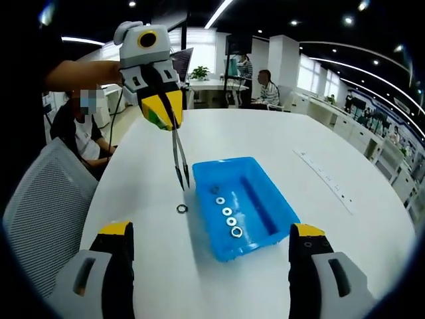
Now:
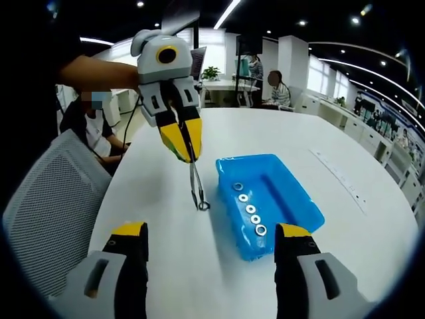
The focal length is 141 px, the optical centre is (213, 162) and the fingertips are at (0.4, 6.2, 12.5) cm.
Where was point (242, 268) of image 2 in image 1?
[217, 269]
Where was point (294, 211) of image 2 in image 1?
[271, 213]
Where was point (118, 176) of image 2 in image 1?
[105, 179]
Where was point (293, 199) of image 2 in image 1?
[271, 202]
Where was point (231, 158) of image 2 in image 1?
[208, 162]
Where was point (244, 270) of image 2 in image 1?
[219, 270]
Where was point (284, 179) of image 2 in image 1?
[261, 182]
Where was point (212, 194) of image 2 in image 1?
[190, 197]
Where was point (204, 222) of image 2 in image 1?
[182, 225]
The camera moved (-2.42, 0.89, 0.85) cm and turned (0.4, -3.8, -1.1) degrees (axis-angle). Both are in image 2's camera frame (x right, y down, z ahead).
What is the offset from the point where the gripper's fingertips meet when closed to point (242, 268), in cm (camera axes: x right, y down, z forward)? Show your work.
Same point in image 1: (217, 269)
Lens distortion: too large to triangulate
Estimated depth ≈ 14.1 cm
Right of the camera ≈ 3.7 cm
Down from the camera ≈ 13.7 cm
From the fingertips = (right, down, depth) − fingertips = (3.7, 13.7, 14.1) − (0.4, 6.2, 12.5) = (3.3, 7.5, 1.6) cm
Between the fingers? no
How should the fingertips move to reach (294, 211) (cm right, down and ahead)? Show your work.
Same point in image 1: (271, 213)
Lens distortion: too large to triangulate
Estimated depth ≈ 19.7 cm
Right of the camera ≈ 13.6 cm
Down from the camera ≈ 8.2 cm
From the fingertips = (right, down, depth) − fingertips = (13.6, 8.2, 19.7) − (0.4, 6.2, 12.5) = (13.2, 2.0, 7.2) cm
Between the fingers? no
